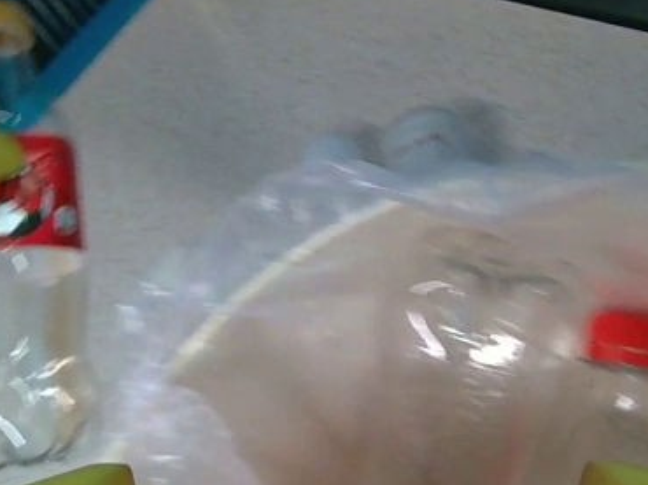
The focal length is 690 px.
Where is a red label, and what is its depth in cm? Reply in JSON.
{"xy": [30, 209], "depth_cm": 34.5}
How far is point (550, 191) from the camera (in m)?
0.191
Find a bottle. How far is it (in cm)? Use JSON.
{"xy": [18, 398], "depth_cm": 33.7}
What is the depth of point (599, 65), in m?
0.581
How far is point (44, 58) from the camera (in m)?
0.808
